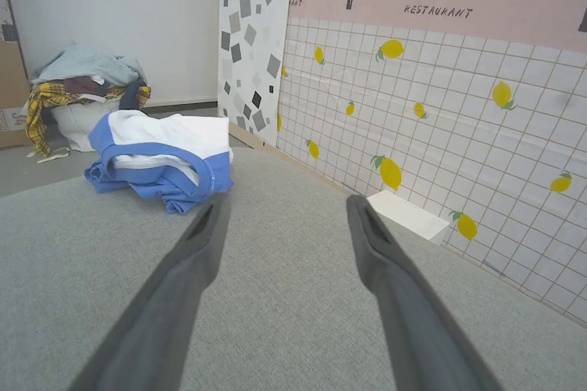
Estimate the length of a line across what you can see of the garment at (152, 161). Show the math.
Real size ≈ 16.5 cm
Endpoints: (100, 157), (229, 168)
Apparent size = √((229 − 100)² + (168 − 157)²) = 129 px
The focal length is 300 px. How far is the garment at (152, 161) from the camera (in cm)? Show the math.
Depth = focal length × real size / apparent size = 300 × 16.5 / 129 = 38.4 cm
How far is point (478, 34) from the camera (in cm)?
67.6
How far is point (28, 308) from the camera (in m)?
0.26
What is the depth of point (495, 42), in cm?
65.7
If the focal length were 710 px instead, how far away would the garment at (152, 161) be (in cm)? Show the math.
Depth = focal length × real size / apparent size = 710 × 16.5 / 129 = 90.8 cm
